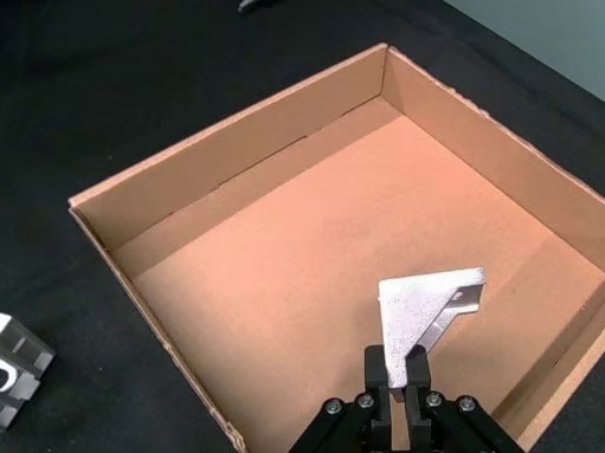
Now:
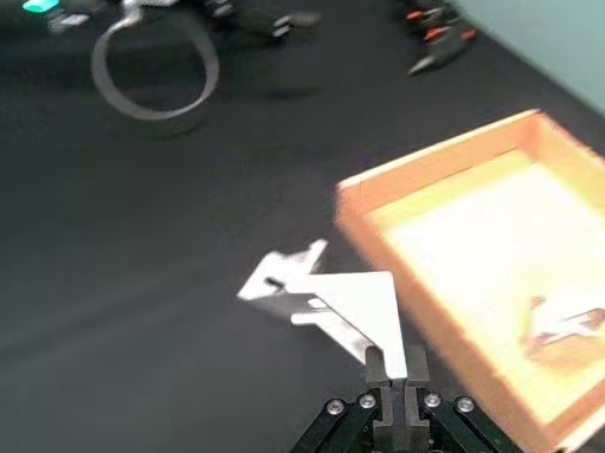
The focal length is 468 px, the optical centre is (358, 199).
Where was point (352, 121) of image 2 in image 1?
[143, 90]
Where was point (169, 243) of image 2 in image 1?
out of view
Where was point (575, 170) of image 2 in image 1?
[447, 121]
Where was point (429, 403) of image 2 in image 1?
on the gripper
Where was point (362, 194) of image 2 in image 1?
[114, 209]
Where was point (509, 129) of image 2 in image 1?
[352, 74]
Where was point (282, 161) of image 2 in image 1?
[23, 167]
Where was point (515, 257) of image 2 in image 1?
[360, 261]
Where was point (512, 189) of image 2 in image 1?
[364, 158]
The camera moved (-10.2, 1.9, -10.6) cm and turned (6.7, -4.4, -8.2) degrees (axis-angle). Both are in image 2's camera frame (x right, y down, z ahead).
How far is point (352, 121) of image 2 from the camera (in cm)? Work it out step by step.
Same point in image 1: (143, 90)
Lens distortion: small
Corrected for the turn = (143, 90) rotated by (-6.7, 4.4, 8.2) degrees = (202, 123)
Disparity in x = 202 - 352 = -150 px
Pixels from centre = 202 - 358 = -156 px
Depth = (focal length × move right - pixels from centre × move ahead) / disparity = (468 × (-10.2) - (-156) × (-10.6)) / (-150) = (-4773.6 - 1653.6) / (-150) = -6427.2 / (-150) = 42.8 cm
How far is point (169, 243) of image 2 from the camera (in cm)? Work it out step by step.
Same point in image 1: out of view, so can't triangulate
Depth ≈ 31.2 cm
